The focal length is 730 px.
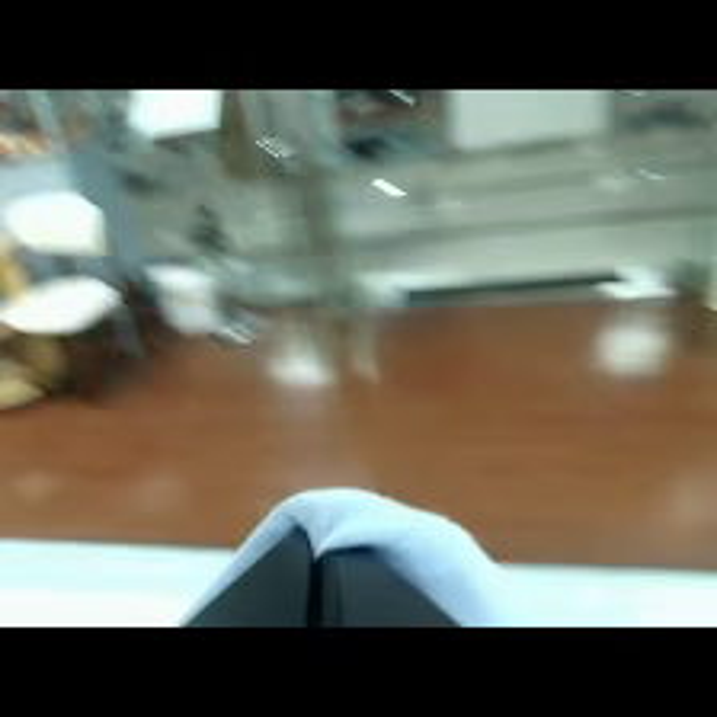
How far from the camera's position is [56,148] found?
2.048m

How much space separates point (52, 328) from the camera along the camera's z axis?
6.113 feet

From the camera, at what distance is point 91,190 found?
2.122 m

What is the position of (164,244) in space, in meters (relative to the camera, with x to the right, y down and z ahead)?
(-0.451, -0.475, 2.262)

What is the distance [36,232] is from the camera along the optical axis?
77.46 inches

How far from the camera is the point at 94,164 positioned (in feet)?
6.918

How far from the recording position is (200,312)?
2.041 m

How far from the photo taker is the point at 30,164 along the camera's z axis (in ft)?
6.715

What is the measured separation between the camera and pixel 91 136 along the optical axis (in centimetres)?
208.2

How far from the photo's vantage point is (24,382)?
74.77 inches
